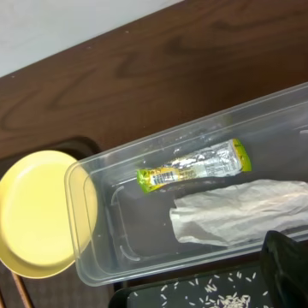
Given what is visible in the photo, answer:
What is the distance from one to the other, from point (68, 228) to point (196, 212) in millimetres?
188

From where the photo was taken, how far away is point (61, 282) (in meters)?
0.377

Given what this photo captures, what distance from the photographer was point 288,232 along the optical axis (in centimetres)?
32.8

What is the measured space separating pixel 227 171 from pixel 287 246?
26.0cm

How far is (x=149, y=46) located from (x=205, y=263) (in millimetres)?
335

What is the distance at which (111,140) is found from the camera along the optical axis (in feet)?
1.389

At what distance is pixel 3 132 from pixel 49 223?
0.646 feet

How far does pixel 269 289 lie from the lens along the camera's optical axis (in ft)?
0.320

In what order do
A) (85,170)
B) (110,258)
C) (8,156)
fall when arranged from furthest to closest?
(8,156) → (110,258) → (85,170)

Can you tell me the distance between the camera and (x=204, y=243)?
33.5cm

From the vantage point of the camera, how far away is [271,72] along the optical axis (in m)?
0.399

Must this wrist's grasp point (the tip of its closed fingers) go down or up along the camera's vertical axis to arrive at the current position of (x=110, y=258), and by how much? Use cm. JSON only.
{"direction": "down", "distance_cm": 9.9}

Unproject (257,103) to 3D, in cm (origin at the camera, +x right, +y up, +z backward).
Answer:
(10.7, 5.3, -30.7)

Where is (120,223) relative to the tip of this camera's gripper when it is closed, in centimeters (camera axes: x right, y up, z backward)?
(-3.5, -6.0, -28.6)

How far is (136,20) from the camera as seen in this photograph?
47.6 cm

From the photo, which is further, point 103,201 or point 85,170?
point 103,201

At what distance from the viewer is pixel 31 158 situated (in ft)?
1.401

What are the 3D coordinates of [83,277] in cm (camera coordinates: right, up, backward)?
(-6.8, -11.9, -26.1)

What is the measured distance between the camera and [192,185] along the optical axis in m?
0.370

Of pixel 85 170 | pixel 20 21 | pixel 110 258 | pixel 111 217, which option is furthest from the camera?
pixel 20 21

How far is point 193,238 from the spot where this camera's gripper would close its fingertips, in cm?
25.8

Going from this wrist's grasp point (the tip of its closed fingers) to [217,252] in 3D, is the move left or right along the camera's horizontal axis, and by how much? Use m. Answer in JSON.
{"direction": "right", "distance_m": 0.082}

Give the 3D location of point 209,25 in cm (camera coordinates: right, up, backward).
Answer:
(8.4, 20.0, -44.1)

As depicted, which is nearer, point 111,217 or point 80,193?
point 80,193

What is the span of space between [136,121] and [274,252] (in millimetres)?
345

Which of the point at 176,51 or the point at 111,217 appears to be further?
the point at 176,51

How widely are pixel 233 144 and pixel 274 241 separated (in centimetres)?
24.8
